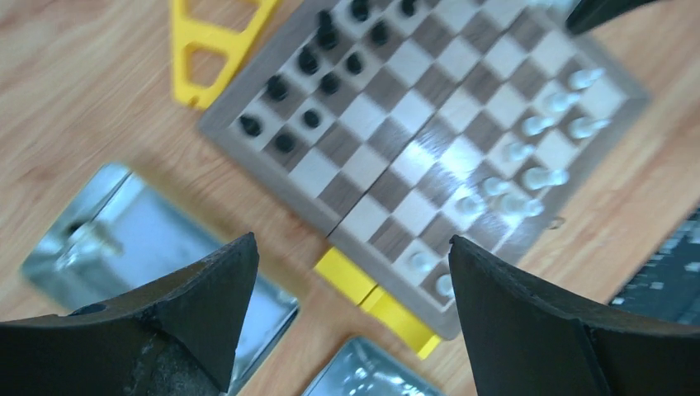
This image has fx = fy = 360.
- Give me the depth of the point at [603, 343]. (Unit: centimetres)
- The depth is 5.7 cm.
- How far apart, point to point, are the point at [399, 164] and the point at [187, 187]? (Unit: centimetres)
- Best guess: 18.9 cm.
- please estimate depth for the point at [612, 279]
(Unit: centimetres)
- That's 34.8 cm.
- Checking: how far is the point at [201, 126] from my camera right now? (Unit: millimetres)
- 292 mm from the camera.
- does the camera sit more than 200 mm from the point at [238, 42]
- yes
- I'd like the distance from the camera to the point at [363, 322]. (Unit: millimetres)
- It's roughly 331 mm from the lens.
